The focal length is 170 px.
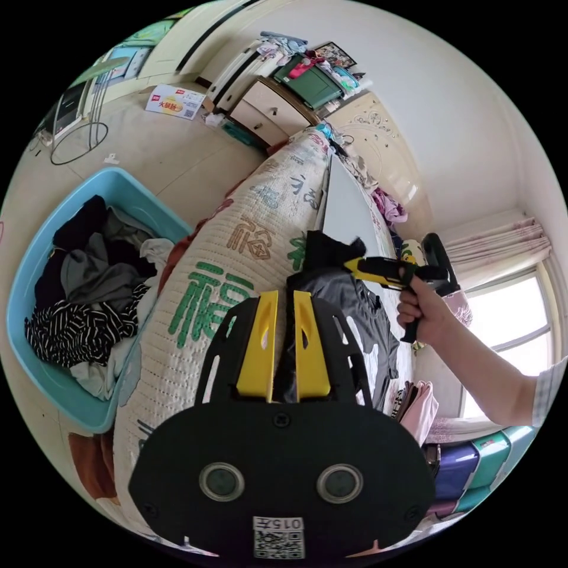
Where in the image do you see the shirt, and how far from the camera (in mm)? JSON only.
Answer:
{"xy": [361, 313], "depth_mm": 406}

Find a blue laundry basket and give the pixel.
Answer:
(35, 355)

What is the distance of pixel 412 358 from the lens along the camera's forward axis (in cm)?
114.7

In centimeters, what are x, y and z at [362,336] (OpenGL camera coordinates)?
(20.2, -12.4, -40.0)

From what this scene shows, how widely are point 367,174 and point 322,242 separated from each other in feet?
4.49

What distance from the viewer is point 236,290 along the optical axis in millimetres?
218

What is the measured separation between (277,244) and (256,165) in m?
1.18

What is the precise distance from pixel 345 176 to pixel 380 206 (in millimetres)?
901

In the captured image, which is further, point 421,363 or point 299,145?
point 421,363

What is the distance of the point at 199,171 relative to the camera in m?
0.74

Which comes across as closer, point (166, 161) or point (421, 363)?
point (166, 161)

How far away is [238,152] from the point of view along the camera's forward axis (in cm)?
99.0

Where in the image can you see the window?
(515, 319)

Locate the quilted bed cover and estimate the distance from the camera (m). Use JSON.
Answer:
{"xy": [236, 236], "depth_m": 0.252}

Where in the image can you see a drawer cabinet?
[266, 109]

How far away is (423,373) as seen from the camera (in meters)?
1.19

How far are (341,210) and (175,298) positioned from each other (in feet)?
1.90

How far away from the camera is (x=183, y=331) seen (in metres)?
0.16

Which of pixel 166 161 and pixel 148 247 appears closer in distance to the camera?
pixel 148 247

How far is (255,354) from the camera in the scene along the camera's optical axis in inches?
2.98

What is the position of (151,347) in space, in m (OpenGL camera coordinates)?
(-0.152, -0.065, -0.147)

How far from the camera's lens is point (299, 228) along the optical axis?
361 mm
